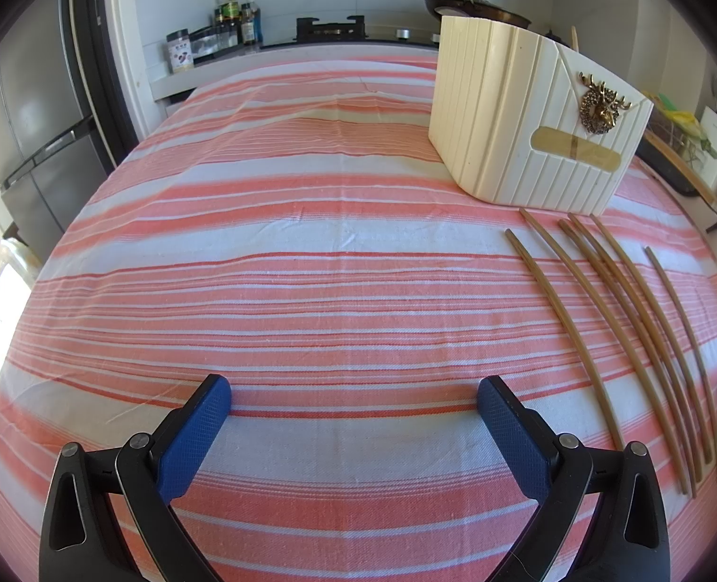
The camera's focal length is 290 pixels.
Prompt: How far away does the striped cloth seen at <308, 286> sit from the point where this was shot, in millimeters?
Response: 137

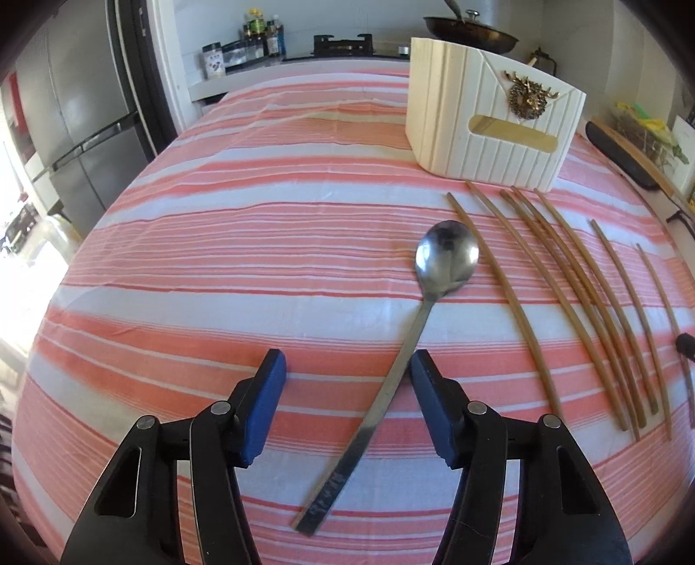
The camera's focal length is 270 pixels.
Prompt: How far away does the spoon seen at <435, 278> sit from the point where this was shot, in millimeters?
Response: 141

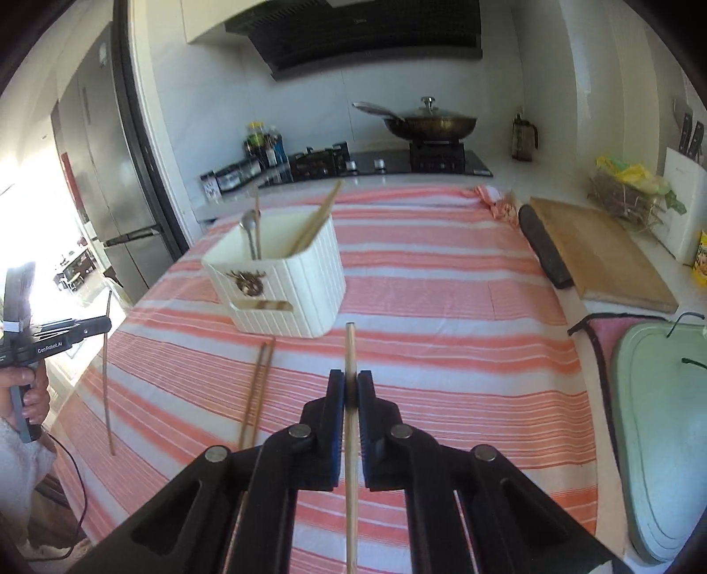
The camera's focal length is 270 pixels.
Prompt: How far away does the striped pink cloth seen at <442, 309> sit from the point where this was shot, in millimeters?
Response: 351

